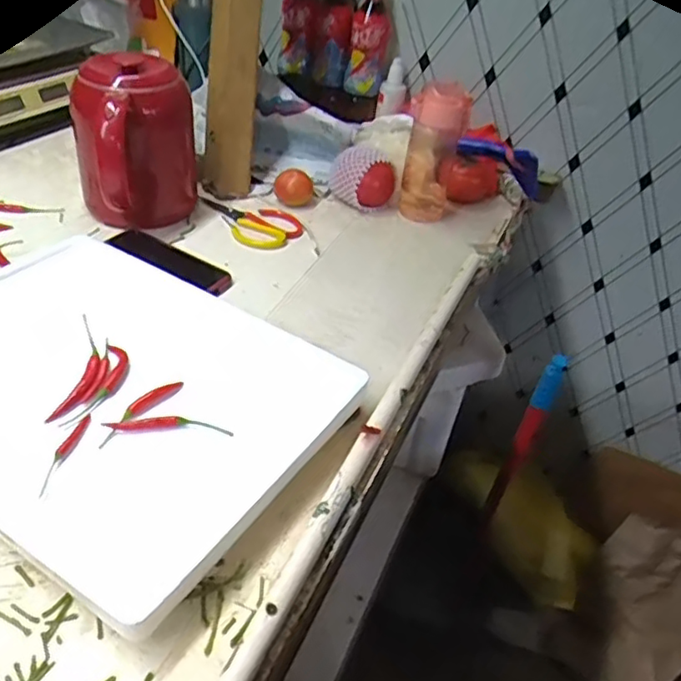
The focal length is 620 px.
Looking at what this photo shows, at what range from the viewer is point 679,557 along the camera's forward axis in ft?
4.475

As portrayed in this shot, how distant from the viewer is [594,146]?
1.114 meters

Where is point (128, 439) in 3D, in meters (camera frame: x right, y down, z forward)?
(-0.174, 0.081, 0.512)

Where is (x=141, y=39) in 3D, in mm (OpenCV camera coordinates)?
(-394, -596, 1233)

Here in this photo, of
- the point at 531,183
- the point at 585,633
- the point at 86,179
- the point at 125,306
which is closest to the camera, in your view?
the point at 125,306

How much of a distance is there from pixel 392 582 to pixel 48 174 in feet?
3.142

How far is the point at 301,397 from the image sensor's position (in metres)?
0.559

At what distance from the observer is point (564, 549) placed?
1352 millimetres

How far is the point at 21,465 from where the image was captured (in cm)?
48.1

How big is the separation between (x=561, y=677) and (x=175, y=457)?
1.099 m

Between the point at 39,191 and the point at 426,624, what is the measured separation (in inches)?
40.77

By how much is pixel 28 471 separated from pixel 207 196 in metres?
0.551

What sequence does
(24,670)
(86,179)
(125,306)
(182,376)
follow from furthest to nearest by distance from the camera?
(86,179) → (125,306) → (182,376) → (24,670)

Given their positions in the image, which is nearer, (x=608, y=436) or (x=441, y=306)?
(x=441, y=306)

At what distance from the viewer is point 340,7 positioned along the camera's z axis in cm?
101.6

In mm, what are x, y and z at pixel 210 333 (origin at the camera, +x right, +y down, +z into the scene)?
(-128, -7, 615)

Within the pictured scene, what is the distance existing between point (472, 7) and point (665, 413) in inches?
34.82

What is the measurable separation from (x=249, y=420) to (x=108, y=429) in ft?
0.378

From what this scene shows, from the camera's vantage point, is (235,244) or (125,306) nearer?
(125,306)

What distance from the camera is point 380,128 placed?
0.999 m

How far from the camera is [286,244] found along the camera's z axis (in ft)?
2.751

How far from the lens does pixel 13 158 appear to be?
0.965 metres

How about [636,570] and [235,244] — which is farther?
[636,570]
